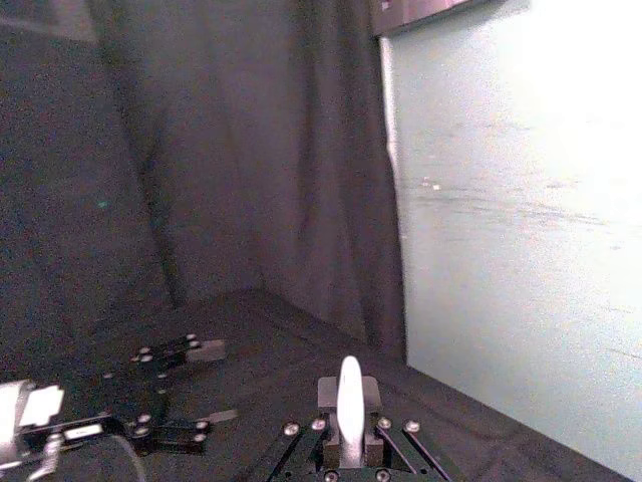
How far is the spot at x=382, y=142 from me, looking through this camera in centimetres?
80.6 cm.

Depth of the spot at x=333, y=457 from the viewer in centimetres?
12.7 cm.

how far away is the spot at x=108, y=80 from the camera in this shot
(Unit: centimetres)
64.1 cm.

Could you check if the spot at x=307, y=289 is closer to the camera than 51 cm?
No.

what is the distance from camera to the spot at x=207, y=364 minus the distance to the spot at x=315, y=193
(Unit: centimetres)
-25.6 cm.

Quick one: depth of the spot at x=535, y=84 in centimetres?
58.8 cm.

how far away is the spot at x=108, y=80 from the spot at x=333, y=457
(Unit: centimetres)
70.5 cm.

